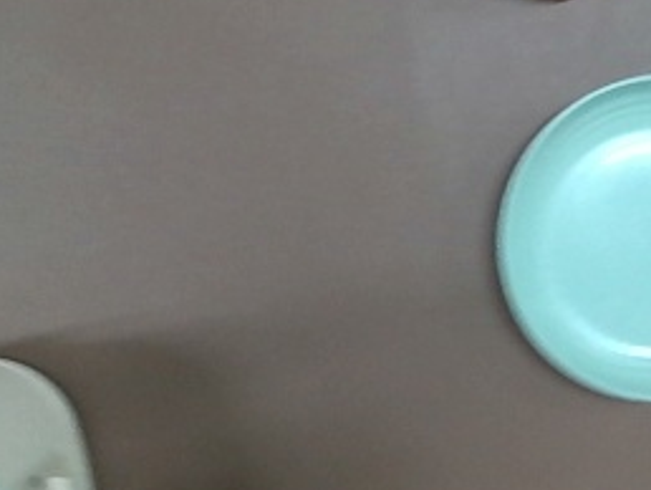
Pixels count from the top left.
Depth of the surface at (x=299, y=109) from the viewer? roughly 60.8 cm
Depth of the surface at (x=463, y=140) from the viewer? roughly 59.6 cm
Depth of the surface at (x=150, y=405) from the viewer? roughly 63.9 cm
Depth of the surface at (x=372, y=337) from the viewer? roughly 61.5 cm
Depth of the surface at (x=599, y=327) from the viewer? roughly 58.5 cm
Depth of the surface at (x=283, y=77) from the viewer? roughly 60.7 cm
What's the range from the camera to the surface at (x=538, y=18)? roughly 58.3 cm
